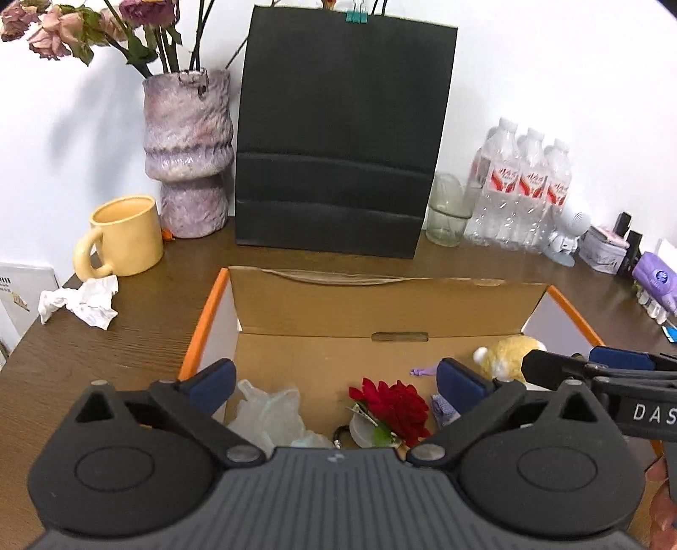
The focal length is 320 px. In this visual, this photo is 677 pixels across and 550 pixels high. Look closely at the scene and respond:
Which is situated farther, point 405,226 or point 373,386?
point 405,226

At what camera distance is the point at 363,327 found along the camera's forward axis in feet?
0.97

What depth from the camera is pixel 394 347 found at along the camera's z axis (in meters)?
0.29

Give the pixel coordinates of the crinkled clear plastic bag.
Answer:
[271, 413]

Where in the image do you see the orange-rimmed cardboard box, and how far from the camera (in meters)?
(203, 326), 0.190 meters

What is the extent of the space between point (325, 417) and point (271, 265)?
23.3cm

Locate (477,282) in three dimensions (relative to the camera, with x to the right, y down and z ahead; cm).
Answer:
(13.5, 0.2, 28.0)

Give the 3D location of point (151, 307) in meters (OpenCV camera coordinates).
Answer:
(-0.205, 0.030, 0.307)

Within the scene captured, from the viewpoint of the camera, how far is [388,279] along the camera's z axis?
0.897 feet

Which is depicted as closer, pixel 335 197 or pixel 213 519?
pixel 213 519

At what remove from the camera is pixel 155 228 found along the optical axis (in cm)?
36.2

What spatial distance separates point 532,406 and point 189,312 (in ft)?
1.05

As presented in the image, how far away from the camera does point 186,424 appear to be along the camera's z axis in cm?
6.6

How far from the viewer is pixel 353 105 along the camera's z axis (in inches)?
13.49

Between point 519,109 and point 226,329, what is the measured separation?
56.3 cm

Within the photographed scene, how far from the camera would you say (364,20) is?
0.936 ft

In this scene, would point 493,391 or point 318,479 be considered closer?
point 318,479

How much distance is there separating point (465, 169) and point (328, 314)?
392mm

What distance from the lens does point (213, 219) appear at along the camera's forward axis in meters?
0.44
